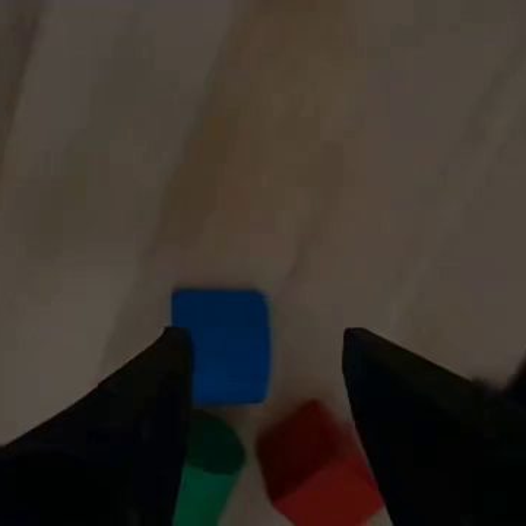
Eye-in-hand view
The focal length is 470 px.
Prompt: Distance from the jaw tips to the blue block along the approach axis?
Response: 3.6 cm.

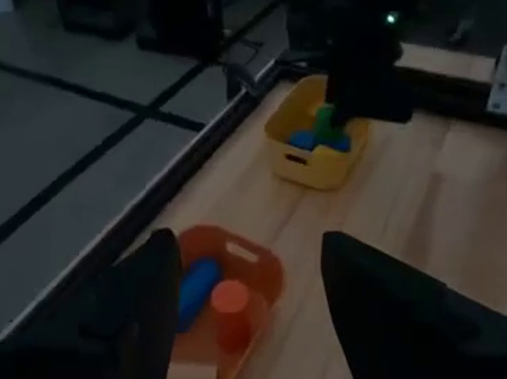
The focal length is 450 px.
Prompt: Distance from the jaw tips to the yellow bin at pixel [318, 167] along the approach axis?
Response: 36.8 cm.

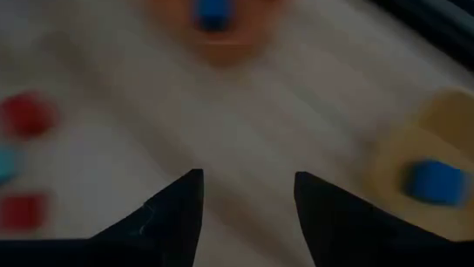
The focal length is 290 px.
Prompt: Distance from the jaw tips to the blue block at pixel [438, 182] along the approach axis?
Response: 10.1 cm.

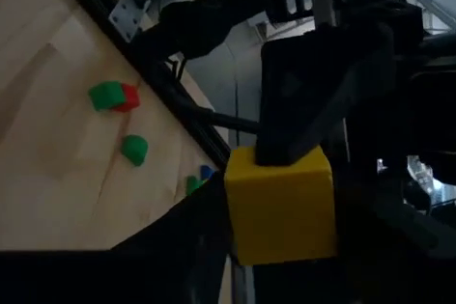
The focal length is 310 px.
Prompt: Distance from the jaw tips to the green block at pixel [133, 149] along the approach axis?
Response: 30.5 cm.

